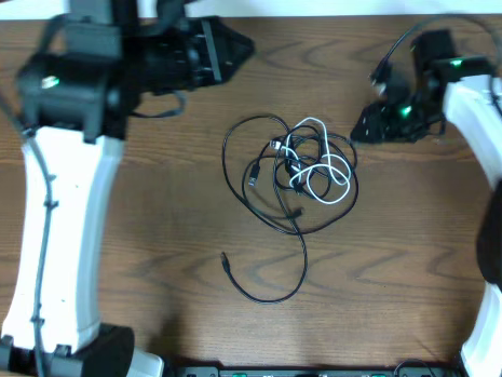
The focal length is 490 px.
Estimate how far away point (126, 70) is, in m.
0.41
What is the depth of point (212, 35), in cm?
48.5
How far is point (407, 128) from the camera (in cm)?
78.5
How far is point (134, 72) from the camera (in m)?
0.42
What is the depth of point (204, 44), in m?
0.49
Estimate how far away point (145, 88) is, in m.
0.48
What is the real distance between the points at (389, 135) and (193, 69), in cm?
39.8
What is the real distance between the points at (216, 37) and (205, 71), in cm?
3.6
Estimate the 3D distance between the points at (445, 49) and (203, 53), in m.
0.40
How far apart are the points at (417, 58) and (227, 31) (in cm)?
34.7
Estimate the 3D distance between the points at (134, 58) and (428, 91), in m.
0.40
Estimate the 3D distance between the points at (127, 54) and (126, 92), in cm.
6.1
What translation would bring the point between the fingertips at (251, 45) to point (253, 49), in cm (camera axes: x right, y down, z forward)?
0.3, 0.5, -0.4
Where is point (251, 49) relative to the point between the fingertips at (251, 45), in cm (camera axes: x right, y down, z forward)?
0.0, 0.6, -0.8
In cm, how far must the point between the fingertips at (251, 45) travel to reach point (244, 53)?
2.3
